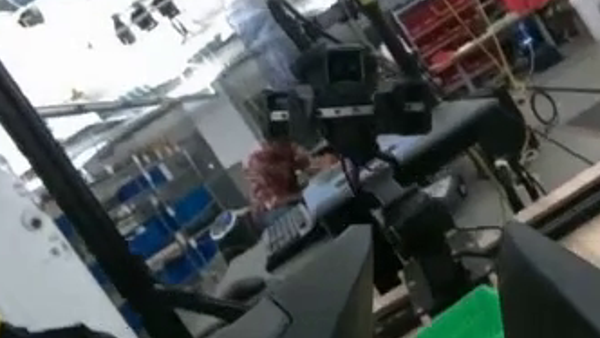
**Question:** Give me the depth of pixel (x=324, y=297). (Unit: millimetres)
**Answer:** 75 mm.

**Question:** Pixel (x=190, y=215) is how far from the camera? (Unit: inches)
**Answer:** 193.5 in.

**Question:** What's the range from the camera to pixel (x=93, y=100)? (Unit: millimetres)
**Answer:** 4840 mm.

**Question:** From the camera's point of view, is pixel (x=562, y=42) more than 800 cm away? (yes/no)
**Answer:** No.

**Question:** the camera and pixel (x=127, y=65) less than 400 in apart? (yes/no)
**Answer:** Yes.

